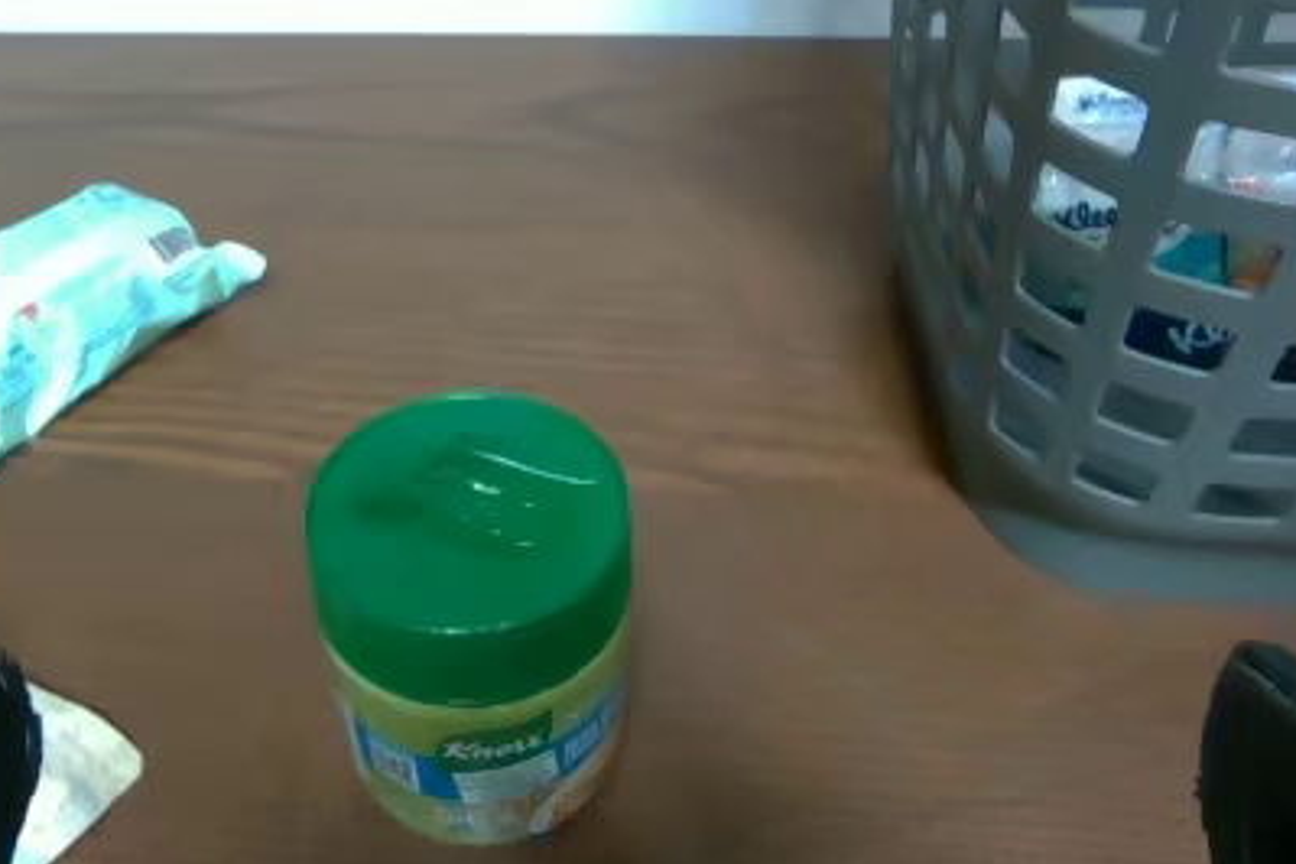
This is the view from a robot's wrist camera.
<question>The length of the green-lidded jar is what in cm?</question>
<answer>9.8 cm.</answer>
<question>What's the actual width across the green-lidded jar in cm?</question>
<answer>6.0 cm.</answer>
